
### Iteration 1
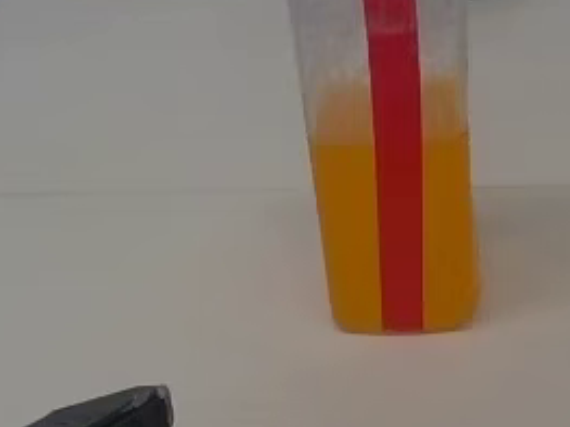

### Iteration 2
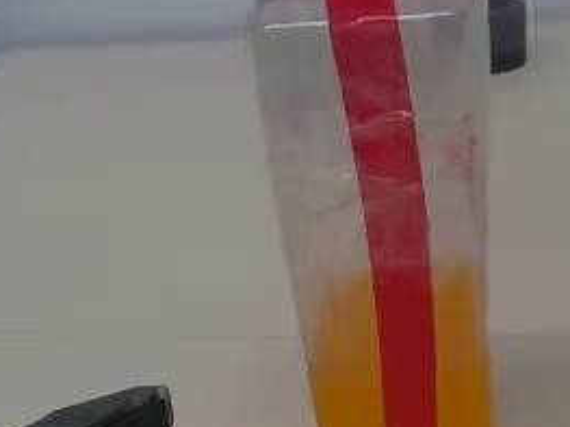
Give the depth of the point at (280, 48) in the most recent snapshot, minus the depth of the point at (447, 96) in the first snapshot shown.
-4.6cm
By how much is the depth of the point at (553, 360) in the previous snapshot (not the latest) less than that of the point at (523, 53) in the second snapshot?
30.2cm
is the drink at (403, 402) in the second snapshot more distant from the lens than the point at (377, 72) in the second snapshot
yes
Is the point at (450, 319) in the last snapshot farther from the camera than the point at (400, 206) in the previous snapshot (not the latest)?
no
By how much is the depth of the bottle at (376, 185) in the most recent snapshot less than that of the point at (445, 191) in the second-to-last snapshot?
5.2cm
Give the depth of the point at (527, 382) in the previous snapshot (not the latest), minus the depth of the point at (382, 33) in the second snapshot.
5.6cm
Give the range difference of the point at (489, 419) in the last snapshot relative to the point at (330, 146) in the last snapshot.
2.6cm
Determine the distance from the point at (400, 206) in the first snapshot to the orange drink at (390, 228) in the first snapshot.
0.7cm
